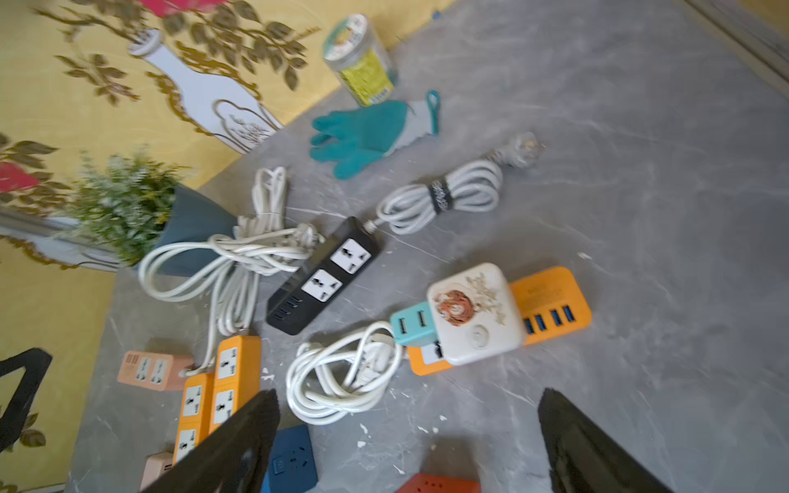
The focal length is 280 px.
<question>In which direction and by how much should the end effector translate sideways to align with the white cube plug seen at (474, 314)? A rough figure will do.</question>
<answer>Right by 2 inches</answer>
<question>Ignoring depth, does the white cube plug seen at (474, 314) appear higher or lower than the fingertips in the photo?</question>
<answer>Higher</answer>
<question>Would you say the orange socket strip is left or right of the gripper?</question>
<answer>Right</answer>
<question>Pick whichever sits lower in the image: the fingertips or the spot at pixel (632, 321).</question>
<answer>The fingertips</answer>
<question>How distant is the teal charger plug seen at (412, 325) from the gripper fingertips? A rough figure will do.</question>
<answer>~5 inches</answer>
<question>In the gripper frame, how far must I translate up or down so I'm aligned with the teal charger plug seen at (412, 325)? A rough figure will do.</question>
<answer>Down by 3 inches</answer>
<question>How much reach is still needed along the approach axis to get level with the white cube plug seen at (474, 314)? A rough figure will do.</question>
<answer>~4 inches</answer>
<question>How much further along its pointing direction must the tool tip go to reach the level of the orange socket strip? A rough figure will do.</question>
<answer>~5 inches</answer>
